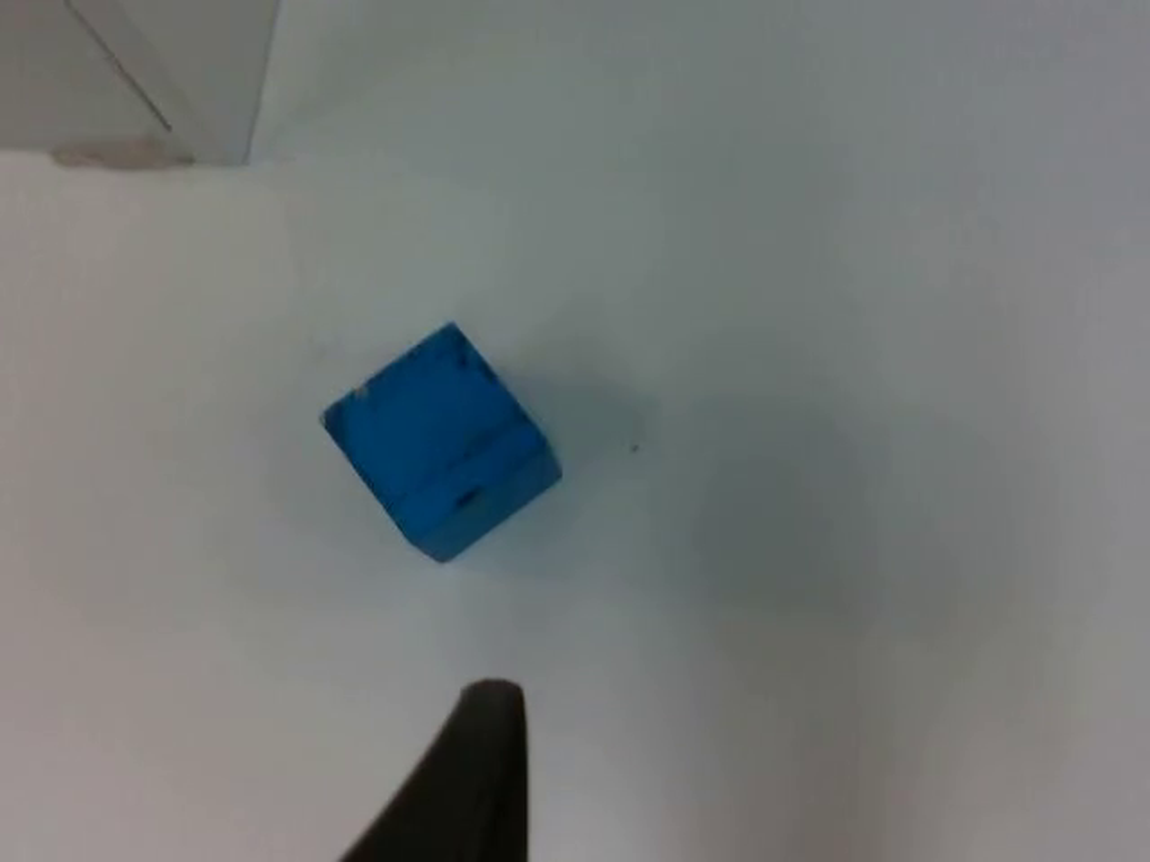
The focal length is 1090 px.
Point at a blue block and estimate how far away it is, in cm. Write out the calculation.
Position in the image: (433, 431)
Edge pixels: (387, 369), (500, 522)
Span in the image = sqrt((500 - 387)**2 + (522 - 369)**2) = 190 px
Actual span ~ 6.0 cm
Distance from the camera = focal length * actual span / span in the image = 1090 * 6.0 / 190 = 34.4 cm
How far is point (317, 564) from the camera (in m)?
0.356
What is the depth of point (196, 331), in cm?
38.1
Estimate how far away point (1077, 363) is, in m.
0.356
